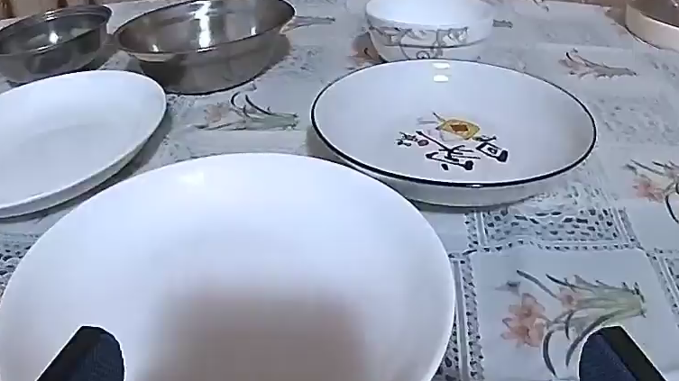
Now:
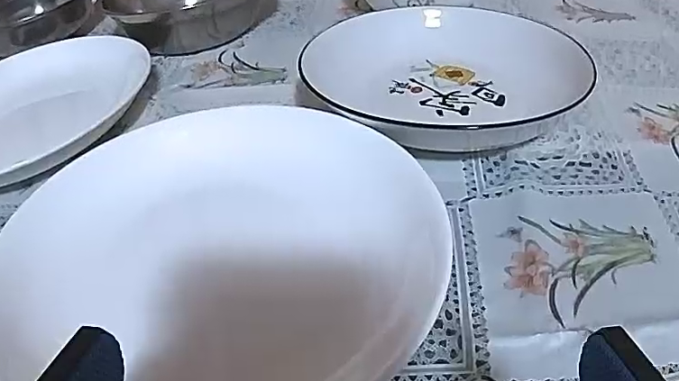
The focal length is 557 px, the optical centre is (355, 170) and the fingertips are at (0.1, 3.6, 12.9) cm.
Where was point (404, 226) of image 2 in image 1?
[408, 278]
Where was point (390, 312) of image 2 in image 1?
[393, 361]
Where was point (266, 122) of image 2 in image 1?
[277, 170]
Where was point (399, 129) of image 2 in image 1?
[406, 183]
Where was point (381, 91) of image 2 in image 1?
[389, 143]
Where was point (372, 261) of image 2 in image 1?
[374, 309]
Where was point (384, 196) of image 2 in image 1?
[388, 248]
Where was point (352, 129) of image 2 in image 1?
[360, 181]
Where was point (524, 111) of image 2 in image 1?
[526, 168]
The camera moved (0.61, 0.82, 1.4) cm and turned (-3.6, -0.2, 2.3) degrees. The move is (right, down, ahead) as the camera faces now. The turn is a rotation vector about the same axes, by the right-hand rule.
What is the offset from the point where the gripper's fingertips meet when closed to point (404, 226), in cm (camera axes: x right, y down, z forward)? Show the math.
In image 1: (408, 278)
Lens distortion: too large to triangulate
Estimated depth ≈ 23.2 cm
Right of the camera = (x - centre x) · depth / focal length = (404 - 355) · 23.2 / 557 = 2.0 cm
Down from the camera = (y - centre y) · depth / focal length = (226 - 170) · 23.2 / 557 = 2.3 cm
Offset = (right, down, depth) - fingertips = (2.0, 2.3, 23.2) - (0.1, 3.6, 12.9) = (1.9, -1.3, 10.3) cm
Between the fingers? no
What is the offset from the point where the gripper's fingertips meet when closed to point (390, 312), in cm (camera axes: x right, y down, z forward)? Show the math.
In image 1: (393, 361)
Lens distortion: too large to triangulate
Estimated depth ≈ 20.0 cm
Right of the camera ≈ 1.3 cm
Down from the camera ≈ 5.3 cm
Offset = (right, down, depth) - fingertips = (1.3, 5.3, 20.0) - (0.1, 3.6, 12.9) = (1.2, 1.7, 7.1) cm
Between the fingers? no
